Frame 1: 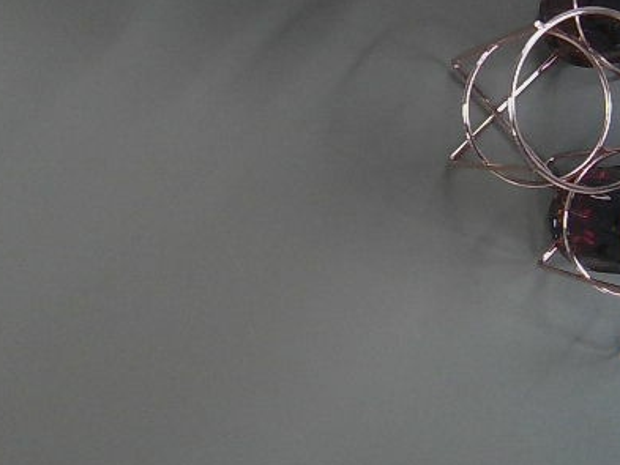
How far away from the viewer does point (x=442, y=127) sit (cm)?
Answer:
43.8
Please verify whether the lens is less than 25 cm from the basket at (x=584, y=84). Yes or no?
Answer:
no
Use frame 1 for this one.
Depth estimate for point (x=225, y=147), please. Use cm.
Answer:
41.6
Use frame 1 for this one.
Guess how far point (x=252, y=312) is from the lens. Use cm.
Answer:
42.3
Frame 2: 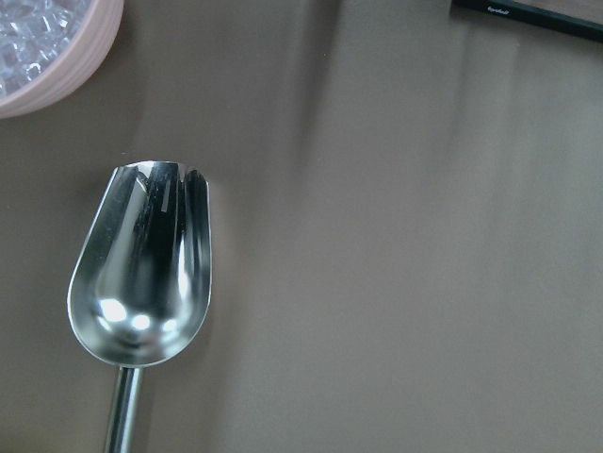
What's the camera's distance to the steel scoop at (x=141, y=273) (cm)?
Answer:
31.0
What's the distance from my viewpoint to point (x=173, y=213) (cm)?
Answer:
31.5
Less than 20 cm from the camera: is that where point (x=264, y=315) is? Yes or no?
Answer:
no
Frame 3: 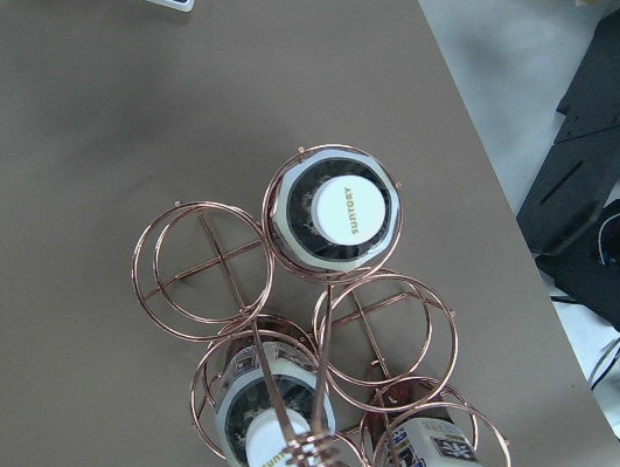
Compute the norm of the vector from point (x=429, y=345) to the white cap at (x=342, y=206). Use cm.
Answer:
23.0
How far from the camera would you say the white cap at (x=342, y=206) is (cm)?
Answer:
26.8
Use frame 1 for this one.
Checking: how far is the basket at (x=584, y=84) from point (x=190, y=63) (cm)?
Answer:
24.4
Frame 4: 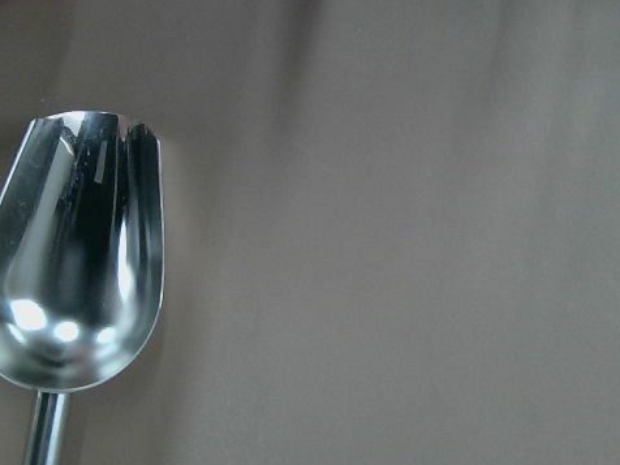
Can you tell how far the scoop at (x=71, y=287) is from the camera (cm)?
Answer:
31.1
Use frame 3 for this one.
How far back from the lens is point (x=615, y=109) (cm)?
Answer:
44.7
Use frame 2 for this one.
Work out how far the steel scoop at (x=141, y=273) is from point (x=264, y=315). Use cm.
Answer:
9.6
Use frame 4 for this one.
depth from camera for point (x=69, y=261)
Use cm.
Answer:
31.0
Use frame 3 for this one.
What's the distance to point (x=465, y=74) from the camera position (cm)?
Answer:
55.0
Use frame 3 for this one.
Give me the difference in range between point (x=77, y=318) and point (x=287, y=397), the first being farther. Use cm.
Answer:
13.9
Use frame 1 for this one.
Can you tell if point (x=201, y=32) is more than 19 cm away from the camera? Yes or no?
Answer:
yes
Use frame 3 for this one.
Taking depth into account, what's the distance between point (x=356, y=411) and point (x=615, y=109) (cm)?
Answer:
32.2
